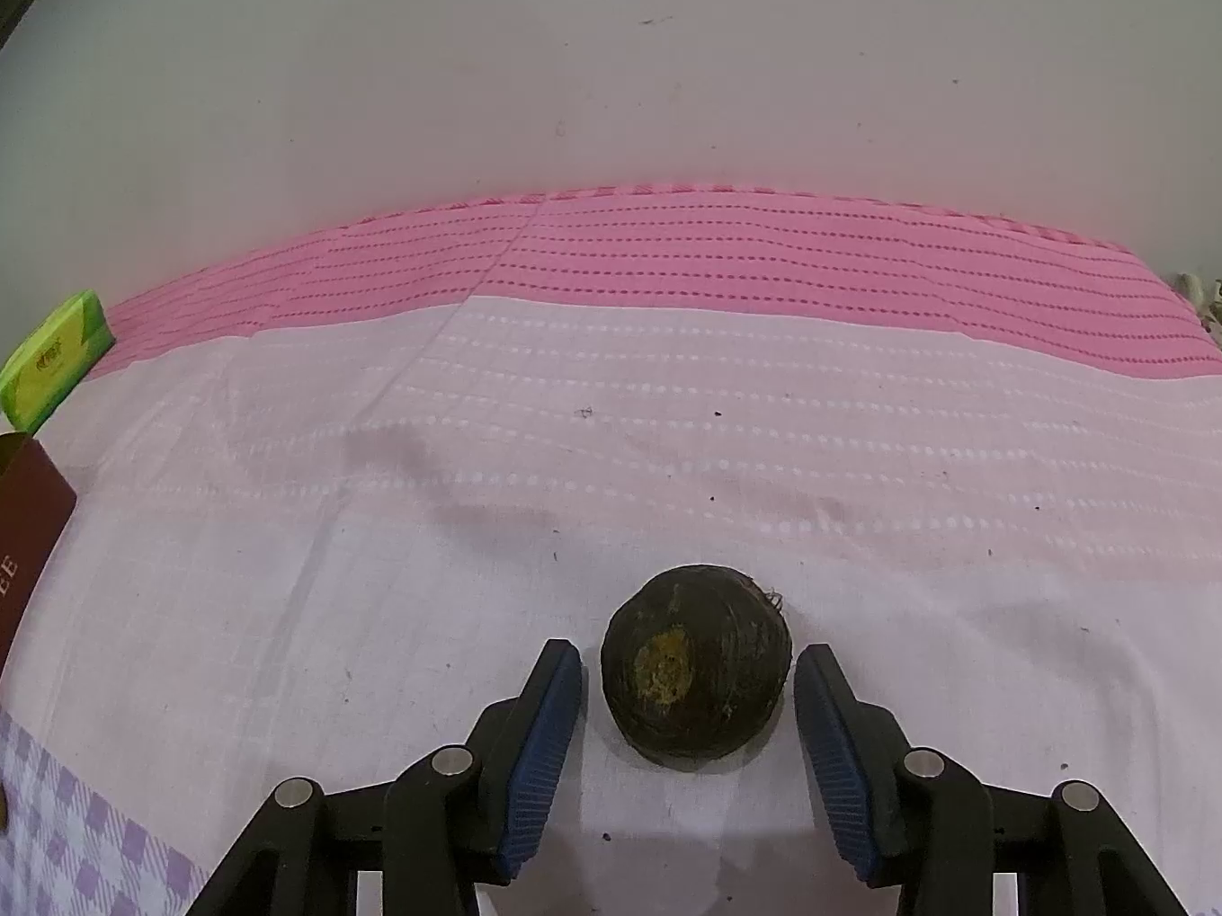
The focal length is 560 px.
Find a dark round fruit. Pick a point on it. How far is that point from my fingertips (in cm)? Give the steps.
Where the fingertips would meet: at (690, 666), depth: about 12.9 cm
Dark round fruit: at (695, 674), depth: about 9.6 cm
Ahead = object depth - fingertip depth = 9.6 - 12.9 = -3.3 cm
Right of the fingertips: about 0.1 cm
Down from the fingertips: about -0.8 cm
Distance = sqrt(ahead^2 + right^2 + down^2) = sqrt((-3.3)^2 + 0.1^2 + (-0.8)^2) = 3.4 cm
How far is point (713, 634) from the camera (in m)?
0.100
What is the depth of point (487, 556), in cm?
14.3
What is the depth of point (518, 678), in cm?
12.3
